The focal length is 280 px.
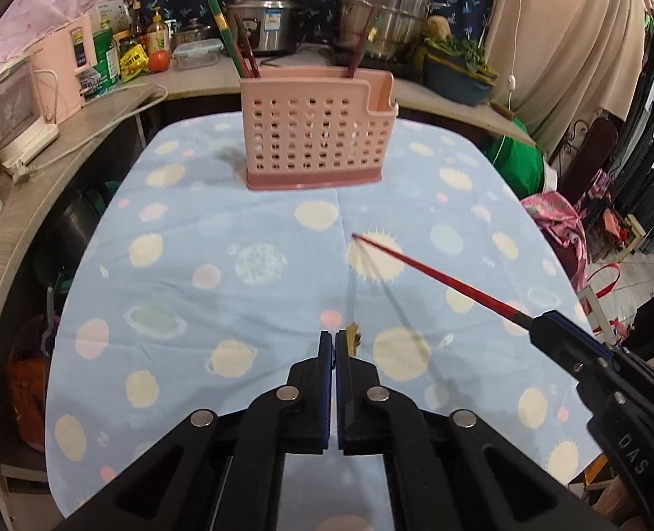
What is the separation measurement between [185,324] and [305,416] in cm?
19.7

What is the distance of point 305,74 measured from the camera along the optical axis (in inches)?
11.04

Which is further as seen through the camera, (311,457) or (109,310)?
(109,310)

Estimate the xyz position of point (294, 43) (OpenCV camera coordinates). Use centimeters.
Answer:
(-11.3, -73.1, 69.6)

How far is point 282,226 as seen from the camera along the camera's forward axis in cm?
30.6

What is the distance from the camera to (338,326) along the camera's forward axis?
0.243m

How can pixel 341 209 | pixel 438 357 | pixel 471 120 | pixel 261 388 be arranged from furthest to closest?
pixel 471 120, pixel 341 209, pixel 438 357, pixel 261 388

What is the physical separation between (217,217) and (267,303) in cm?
13.0

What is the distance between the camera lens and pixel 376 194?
35.5 cm

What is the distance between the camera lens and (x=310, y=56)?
2.369ft

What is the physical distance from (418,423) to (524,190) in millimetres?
1089

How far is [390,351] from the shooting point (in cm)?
23.2

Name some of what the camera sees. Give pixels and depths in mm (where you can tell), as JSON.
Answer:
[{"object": "pink perforated caddy", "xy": [317, 126], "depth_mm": 282}, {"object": "spoon", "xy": [353, 334]}, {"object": "pink appliance", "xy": [21, 108]}, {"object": "blue planet-print cloth", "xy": [188, 244], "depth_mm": 277}, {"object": "chopstick", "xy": [441, 278]}]

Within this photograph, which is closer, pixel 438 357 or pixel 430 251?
pixel 438 357

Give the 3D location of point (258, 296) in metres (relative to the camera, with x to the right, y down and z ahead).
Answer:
(-0.064, 0.029, 0.251)

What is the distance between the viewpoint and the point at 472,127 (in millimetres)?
696

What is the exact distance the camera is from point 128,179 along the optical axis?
339mm

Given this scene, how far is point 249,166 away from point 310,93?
4.59 inches
